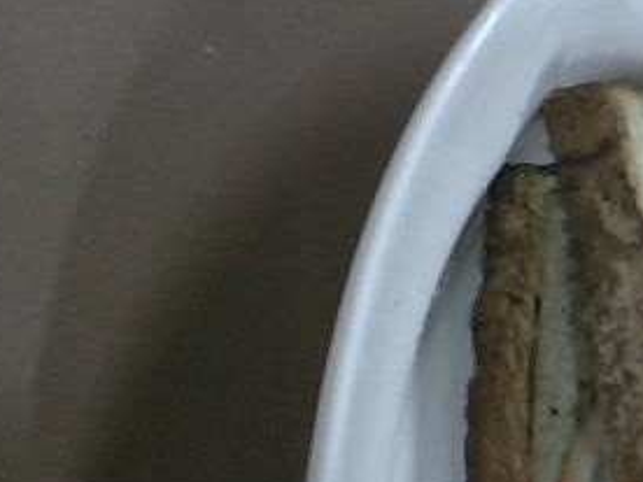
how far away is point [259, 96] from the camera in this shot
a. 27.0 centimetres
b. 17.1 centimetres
b. 17.1 centimetres
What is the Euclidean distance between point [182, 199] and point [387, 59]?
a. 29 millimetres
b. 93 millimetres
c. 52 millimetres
c. 52 millimetres
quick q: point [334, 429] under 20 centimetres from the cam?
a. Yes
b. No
a. Yes
